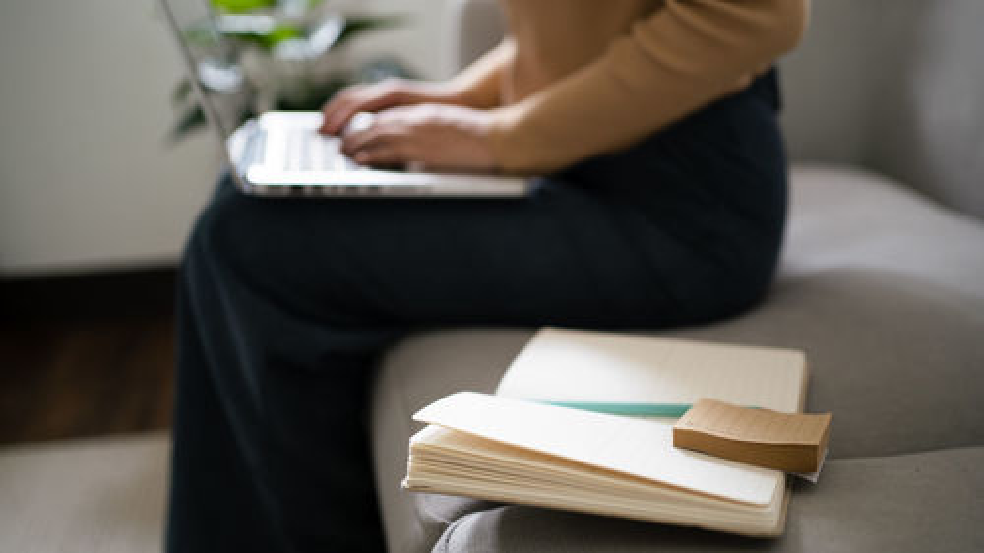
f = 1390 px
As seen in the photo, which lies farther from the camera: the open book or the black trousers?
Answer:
black trousers
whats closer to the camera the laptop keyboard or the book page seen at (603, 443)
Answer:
book page
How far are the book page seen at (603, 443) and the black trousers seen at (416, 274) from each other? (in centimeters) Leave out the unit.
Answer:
30.5
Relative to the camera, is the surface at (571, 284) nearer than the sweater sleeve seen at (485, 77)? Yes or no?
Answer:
Yes.
